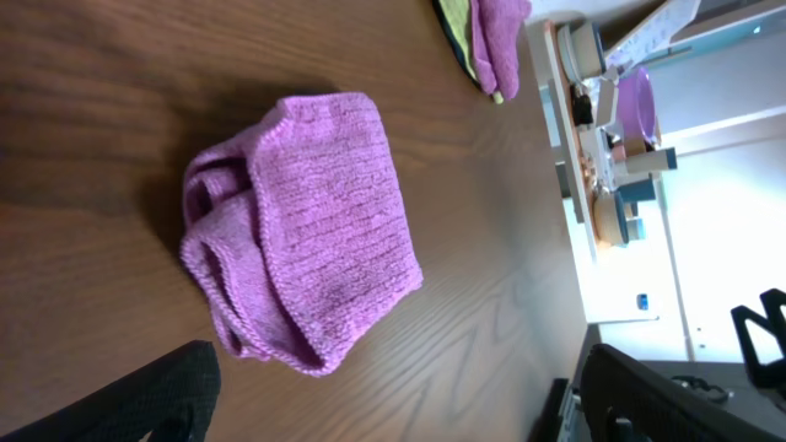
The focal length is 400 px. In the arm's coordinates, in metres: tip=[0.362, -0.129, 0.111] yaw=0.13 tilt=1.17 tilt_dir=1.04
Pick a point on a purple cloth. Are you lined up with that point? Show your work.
Purple cloth: at (299, 253)
Going straight down, the gripper lands at: (141, 362)
Gap right in the picture ≈ 0.040 m
Gap up in the picture ≈ 0.049 m
Picture right, in the arm's axes = (cos(yaw), sin(yaw)) = (cos(0.13), sin(0.13)) = (0.992, 0.130)
Picture up, in the arm's axes = (-sin(yaw), cos(yaw)) = (-0.130, 0.992)
Move = gap right × picture right + gap up × picture up = 0.040 × (0.992, 0.130) + 0.049 × (-0.130, 0.992) = (0.033, 0.054) m
Goal = tip + move = (0.362, -0.129) + (0.033, 0.054) = (0.395, -0.075) m
Length of the move = √(0.033² + 0.054²) = 0.063 m
Lined up (within 0.02 m)? 0.063 ≥ 0.02, so no
